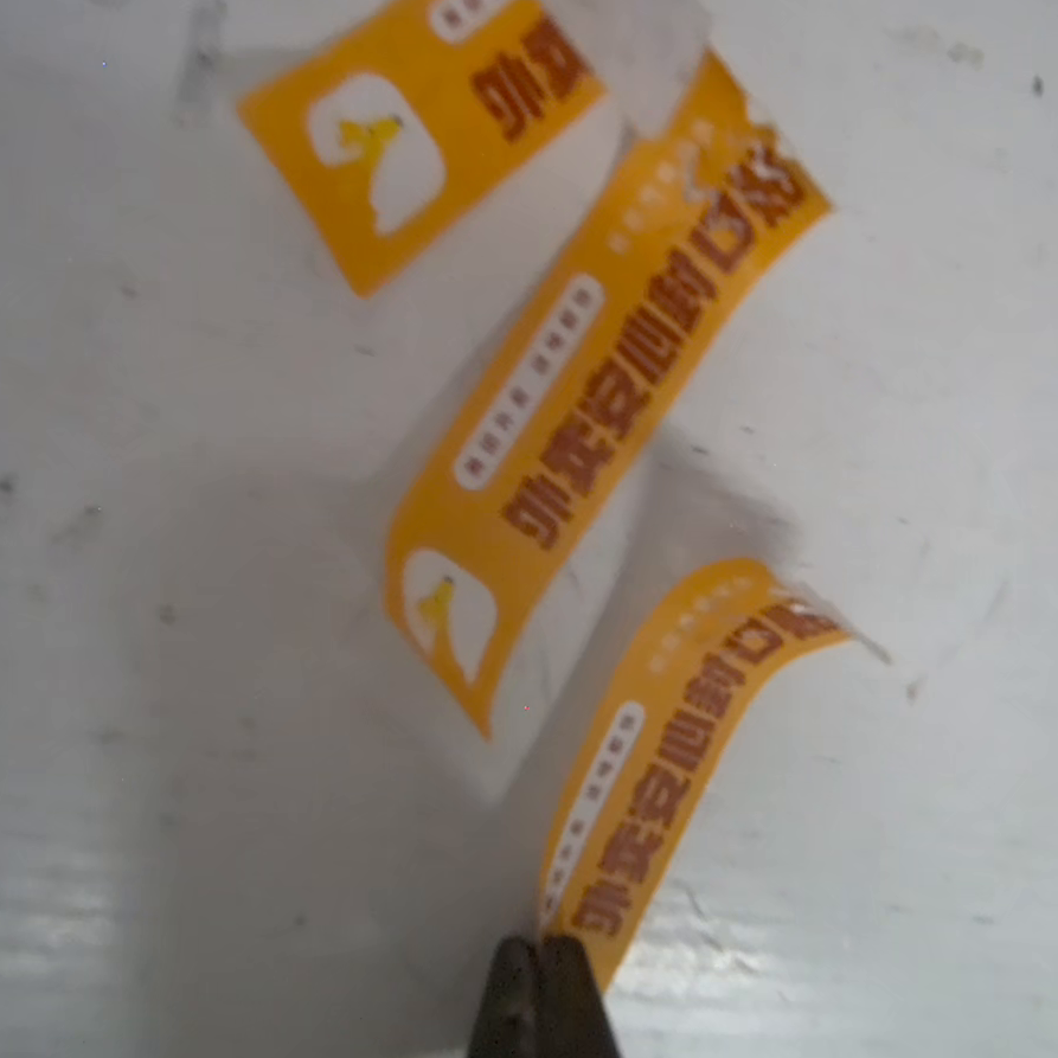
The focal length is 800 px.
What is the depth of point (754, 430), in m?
0.10
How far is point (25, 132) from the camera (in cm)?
7.5
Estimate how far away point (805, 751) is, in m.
0.10
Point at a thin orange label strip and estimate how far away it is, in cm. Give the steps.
Location: (409, 119)
Edges: (300, 201), (552, 23)
Size in the image = √((552 - 300)² + (201 - 23)²) = 309 px
True size ≈ 3.2 cm
Distance = focal length × true size / size in the image = 800 × 3.2 / 309 = 8.3 cm
